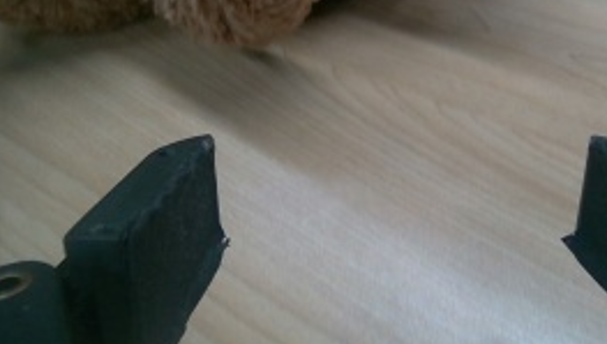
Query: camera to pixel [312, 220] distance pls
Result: ~192 mm
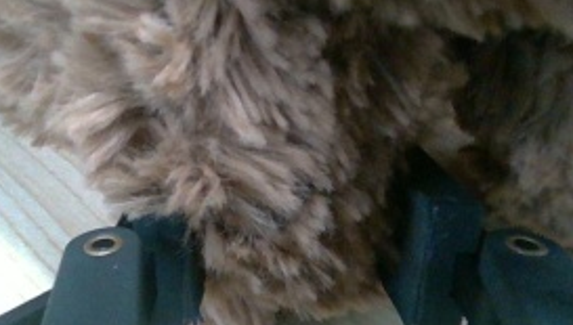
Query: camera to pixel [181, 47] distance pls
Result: ~66 mm
